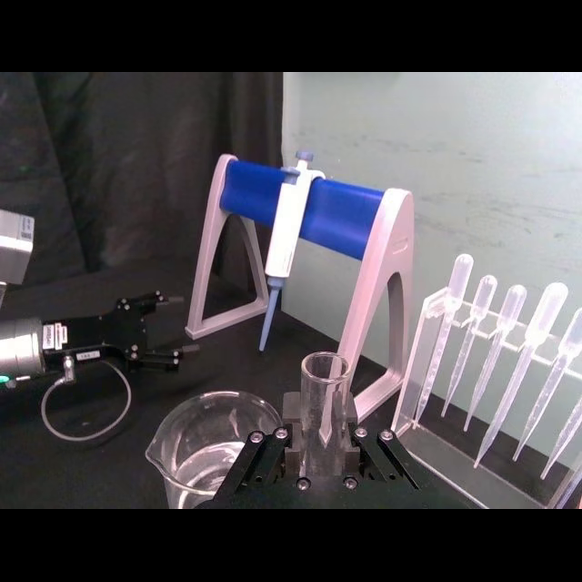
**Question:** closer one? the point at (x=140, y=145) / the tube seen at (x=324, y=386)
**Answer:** tube seen at (x=324, y=386)

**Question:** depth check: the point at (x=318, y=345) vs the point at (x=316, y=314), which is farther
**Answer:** point at (x=316, y=314)

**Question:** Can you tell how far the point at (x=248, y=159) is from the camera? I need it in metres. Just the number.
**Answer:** 0.863

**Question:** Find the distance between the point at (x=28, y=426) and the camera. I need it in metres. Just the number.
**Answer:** 0.403

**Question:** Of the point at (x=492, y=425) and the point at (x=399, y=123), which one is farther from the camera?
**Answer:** point at (x=399, y=123)

